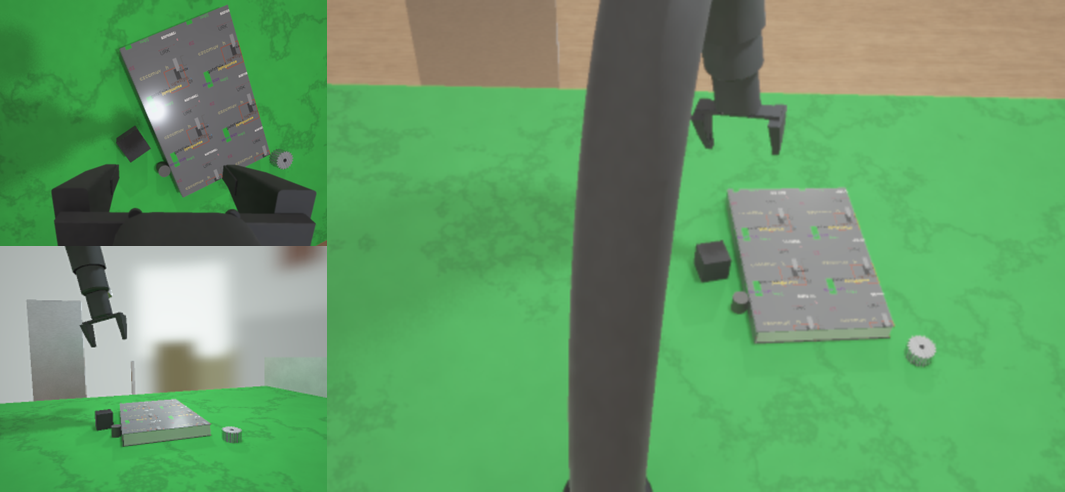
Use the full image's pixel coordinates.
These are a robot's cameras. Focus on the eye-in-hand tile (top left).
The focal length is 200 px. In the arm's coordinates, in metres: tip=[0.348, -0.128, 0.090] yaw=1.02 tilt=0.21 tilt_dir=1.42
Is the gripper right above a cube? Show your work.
Cube: pixel (132, 144)
Where the gripper would land: (139, 128)
Error right in the image ≈ -0.014 m
Error up in the image ≈ -0.017 m
Image right, in the arm's axes = (cos(yaw), sin(yaw)) = (cos(1.02), sin(1.02)) = (0.523, 0.852)
Image up, in the arm's axes = (-sin(yaw), cos(yaw)) = (-0.852, 0.523)
Move = error right × image right + error up × image up = -0.014 × (0.523, 0.852) + (-0.017) × (-0.852, 0.523) = (0.007, -0.021) m
New position = tip + move = (0.348, -0.128) + (0.007, -0.021) = (0.355, -0.149) m
Length of the move = √(0.007² + (-0.021)²) = 0.022 m
Lined up (within 0.02 m)? 0.022 ≥ 0.02, so no
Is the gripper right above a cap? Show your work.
Cap: pixel (163, 169)
Where the gripper would land: (139, 128)
Error right in the image ≈ 0.034 m
Error up in the image ≈ -0.063 m
Image right, in the arm's axes = (cos(yaw), sin(yaw)) = (cos(1.02), sin(1.02)) = (0.523, 0.852)
Image up, in the arm's axes = (-sin(yaw), cos(yaw)) = (-0.852, 0.523)
Move = error right × image right + error up × image up = 0.034 × (0.523, 0.852) + (-0.063) × (-0.852, 0.523) = (0.071, -0.004) m
New position = tip + move = (0.348, -0.128) + (0.071, -0.004) = (0.419, -0.132) m
Length of the move = √(0.071² + (-0.004)²) = 0.071 m
Lined up (within 0.02 m)? 0.071 ≥ 0.02, so no
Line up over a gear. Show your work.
Gear: pixel (280, 159)
Where the gripper would land: (139, 128)
Error right in the image ≈ 0.247 m
Error up in the image ≈ -0.060 m
Image right, in the arm's axes = (cos(yaw), sin(yaw)) = (cos(1.02), sin(1.02)) = (0.523, 0.852)
Image up, in the arm's axes = (-sin(yaw), cos(yaw)) = (-0.852, 0.523)
Move = error right × image right + error up × image up = 0.247 × (0.523, 0.852) + (-0.060) × (-0.852, 0.523) = (0.180, 0.179) m
New position = tip + move = (0.348, -0.128) + (0.180, 0.179) = (0.528, 0.051) m
Length of the move = √(0.180² + 0.179²) = 0.254 m
Lined up before moving (within 0.02 m)? 0.254 ≥ 0.02, so no
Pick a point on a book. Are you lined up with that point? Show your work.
Book: pixel (197, 98)
Where the gripper would land: (139, 128)
Error right in the image ≈ 0.086 m
Error up in the image ≈ 0.046 m
Image right, in the arm's axes = (cos(yaw), sin(yaw)) = (cos(1.02), sin(1.02)) = (0.523, 0.852)
Image up, in the arm's axes = (-sin(yaw), cos(yaw)) = (-0.852, 0.523)
Move = error right × image right + error up × image up = 0.086 × (0.523, 0.852) + 0.046 × (-0.852, 0.523) = (0.006, 0.097) m
New position = tip + move = (0.348, -0.128) + (0.006, 0.097) = (0.354, -0.031) m
Length of the move = √(0.006² + 0.097²) = 0.097 m
Lined up (within 0.02 m)? 0.097 ≥ 0.02, so no
